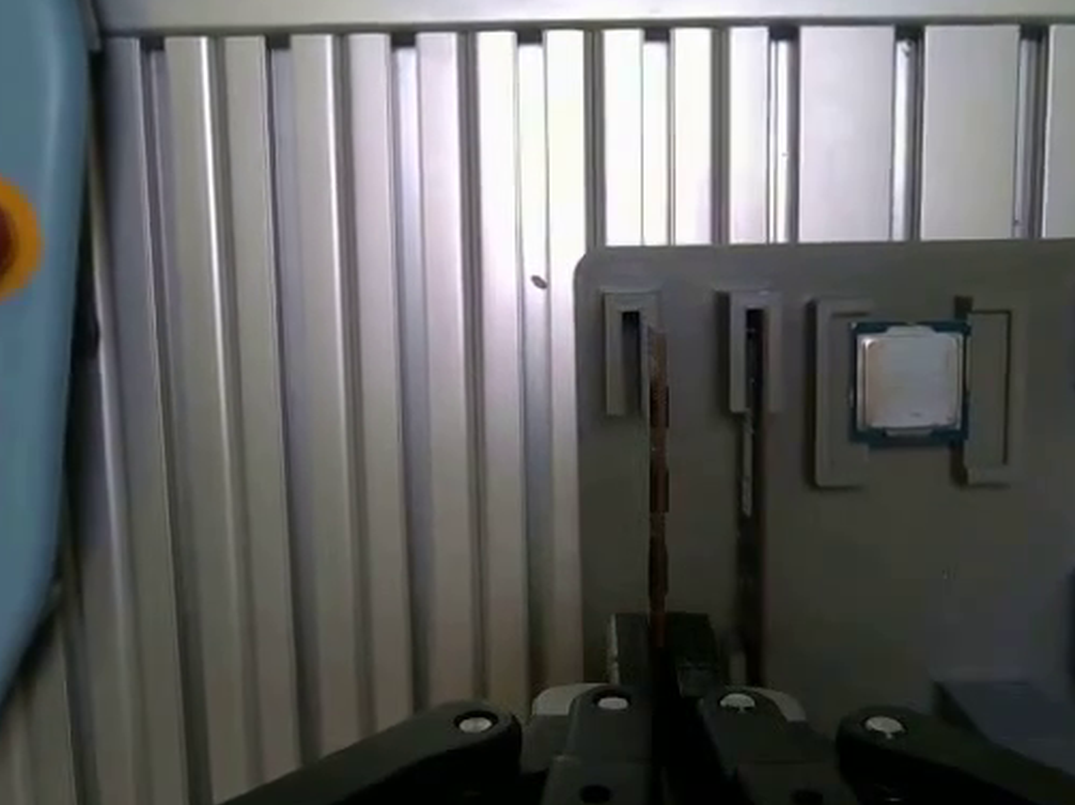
> Let's figure out how wide the square silver chip is. Give it in centimeters.
3.4 cm
> Give the depth of the square silver chip relative to the camera. Give it in centimeters.
25.4 cm
